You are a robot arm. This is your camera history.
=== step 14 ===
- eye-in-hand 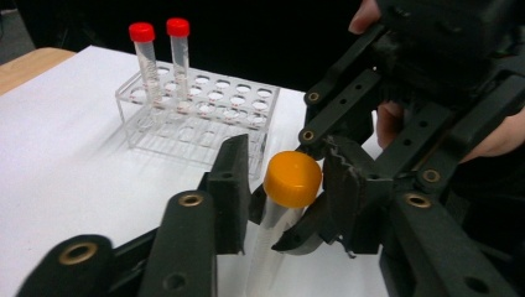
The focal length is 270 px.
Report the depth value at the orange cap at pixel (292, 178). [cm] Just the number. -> 9.7
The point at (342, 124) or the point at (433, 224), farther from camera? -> point at (342, 124)
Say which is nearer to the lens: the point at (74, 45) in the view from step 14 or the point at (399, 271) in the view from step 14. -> point at (399, 271) in the view from step 14
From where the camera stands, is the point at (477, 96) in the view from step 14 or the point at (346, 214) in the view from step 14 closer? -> point at (346, 214) in the view from step 14
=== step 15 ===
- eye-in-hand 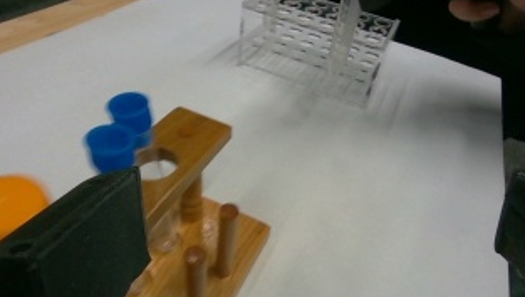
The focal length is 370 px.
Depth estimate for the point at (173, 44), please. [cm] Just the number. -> 44.8
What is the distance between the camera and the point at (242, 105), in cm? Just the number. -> 36.9
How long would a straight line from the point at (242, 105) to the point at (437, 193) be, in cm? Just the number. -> 20.0
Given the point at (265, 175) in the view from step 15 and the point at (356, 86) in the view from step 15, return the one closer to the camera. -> point at (265, 175) in the view from step 15
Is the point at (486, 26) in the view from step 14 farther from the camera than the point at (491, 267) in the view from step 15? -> no
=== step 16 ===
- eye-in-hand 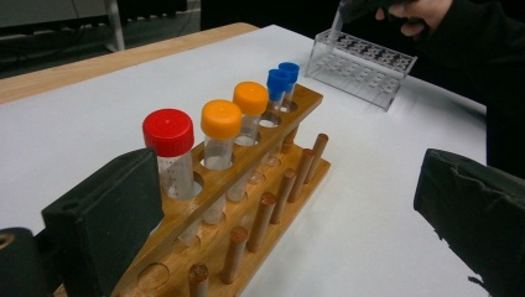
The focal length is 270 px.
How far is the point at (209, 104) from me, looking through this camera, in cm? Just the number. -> 14.0
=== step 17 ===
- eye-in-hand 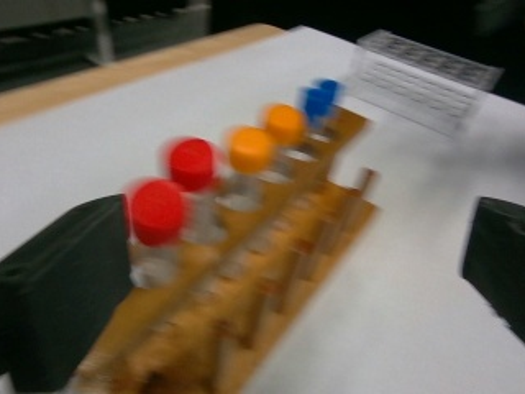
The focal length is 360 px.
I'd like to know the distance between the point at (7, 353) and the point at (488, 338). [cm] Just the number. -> 27.5
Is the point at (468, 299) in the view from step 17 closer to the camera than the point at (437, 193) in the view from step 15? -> yes
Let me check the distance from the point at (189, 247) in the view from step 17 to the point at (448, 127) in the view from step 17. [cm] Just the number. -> 40.9
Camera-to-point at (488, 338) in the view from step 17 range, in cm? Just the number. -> 24.0
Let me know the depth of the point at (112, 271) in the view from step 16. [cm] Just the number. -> 6.5
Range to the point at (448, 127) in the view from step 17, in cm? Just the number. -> 44.8
